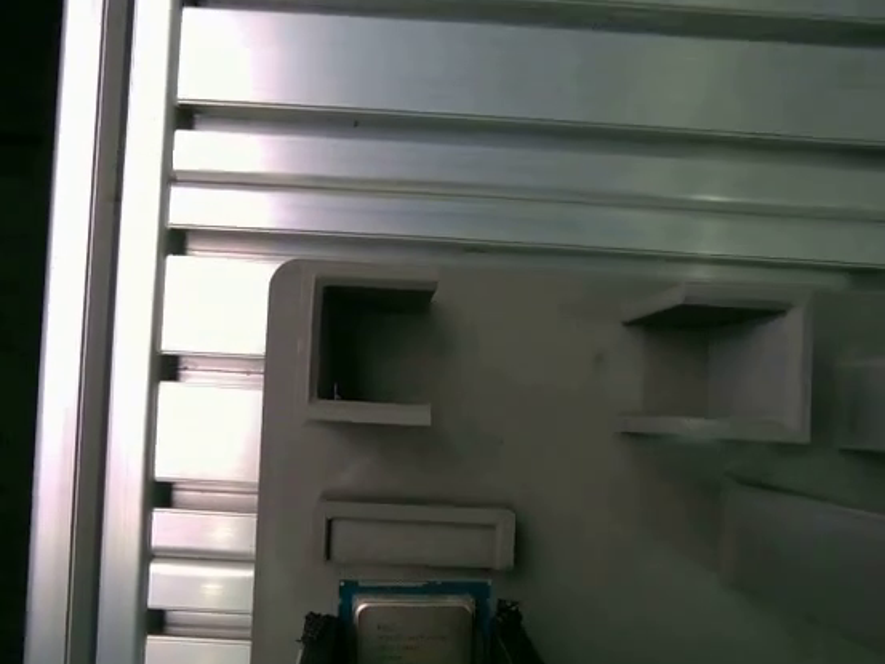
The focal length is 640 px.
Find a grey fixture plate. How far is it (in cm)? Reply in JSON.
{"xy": [586, 527], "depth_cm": 19.2}
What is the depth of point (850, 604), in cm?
14.2
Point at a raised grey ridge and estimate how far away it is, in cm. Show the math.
Position in the image: (418, 540)
Edges: (323, 533), (513, 537)
Span in pixels = √((513 - 323)² + (537 - 533)²) = 190 px
Real span ≈ 5.4 cm
Distance from the camera = focal length × real span / span in pixels = 640 × 5.4 / 190 = 18.2 cm
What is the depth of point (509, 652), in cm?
13.1
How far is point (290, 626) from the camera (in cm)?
18.9
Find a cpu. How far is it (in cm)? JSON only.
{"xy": [413, 660], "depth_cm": 14.8}
